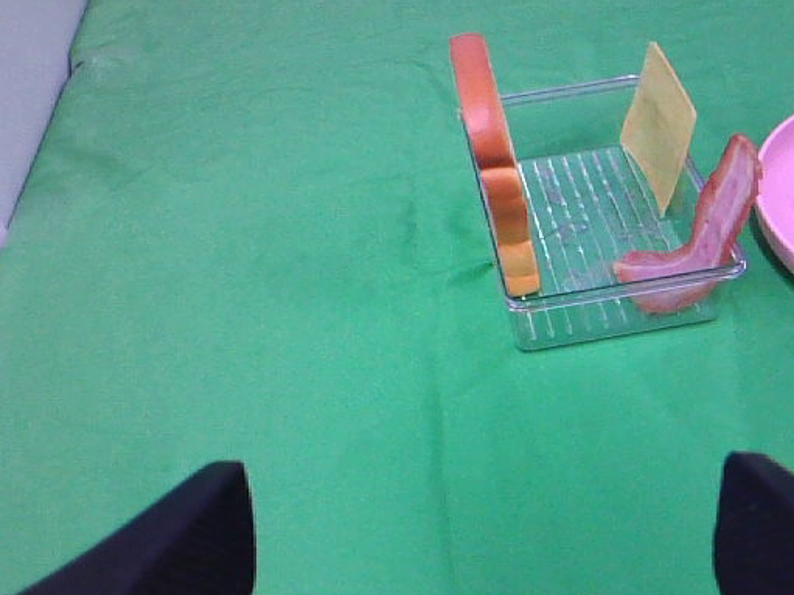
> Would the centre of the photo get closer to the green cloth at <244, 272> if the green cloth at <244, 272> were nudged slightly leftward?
No.
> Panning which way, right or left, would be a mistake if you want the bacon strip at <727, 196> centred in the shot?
Left.
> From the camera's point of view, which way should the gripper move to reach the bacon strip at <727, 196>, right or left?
Right.
